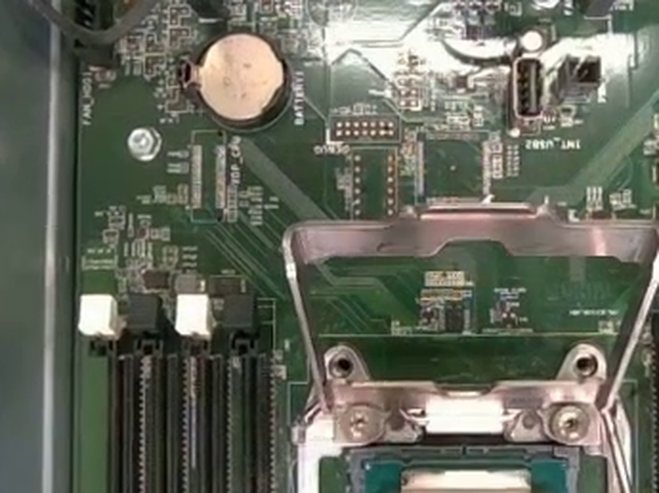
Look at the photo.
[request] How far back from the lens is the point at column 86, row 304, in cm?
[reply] 16.5 centimeters.
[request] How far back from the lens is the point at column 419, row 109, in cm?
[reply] 17.7 centimeters.
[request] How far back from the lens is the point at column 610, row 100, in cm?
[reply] 17.1 centimeters.
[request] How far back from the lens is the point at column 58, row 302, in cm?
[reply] 18.0 centimeters.
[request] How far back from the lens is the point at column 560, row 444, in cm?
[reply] 16.2 centimeters.
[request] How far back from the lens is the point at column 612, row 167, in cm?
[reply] 17.0 centimeters.
